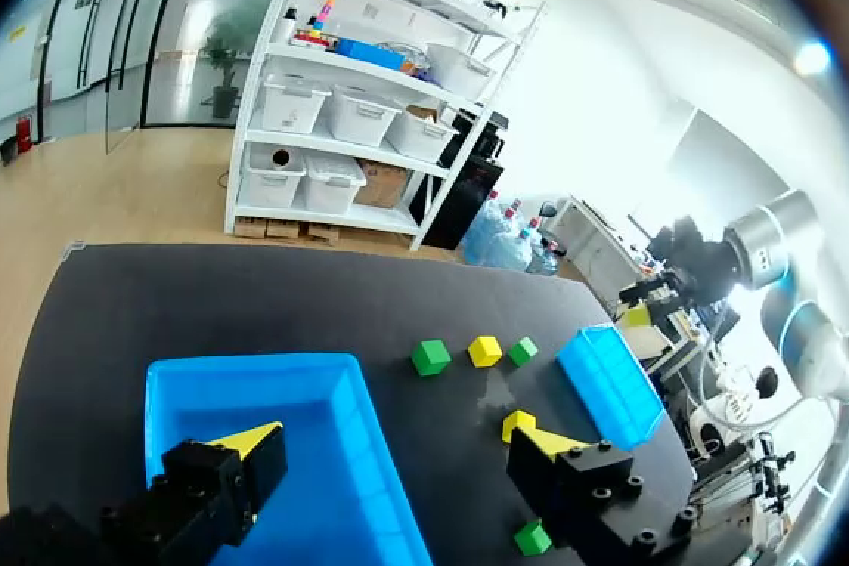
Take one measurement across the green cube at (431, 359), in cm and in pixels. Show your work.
Physical size ≈ 4.3 cm
Opposite edges: (422, 341), (438, 373)
Size in pixels = √((438 − 422)² + (373 − 341)²) = 36 px
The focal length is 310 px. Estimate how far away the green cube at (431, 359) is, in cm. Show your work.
Depth = focal length × physical size / size in pixels = 310 × 4.3 / 36 = 37.0 cm
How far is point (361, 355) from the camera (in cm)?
34.6
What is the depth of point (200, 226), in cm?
136.3
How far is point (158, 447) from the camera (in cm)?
15.5
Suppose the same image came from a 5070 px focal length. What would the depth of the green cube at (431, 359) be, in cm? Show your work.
Depth = focal length × physical size / size in pixels = 5070 × 4.3 / 36 = 605.6 cm
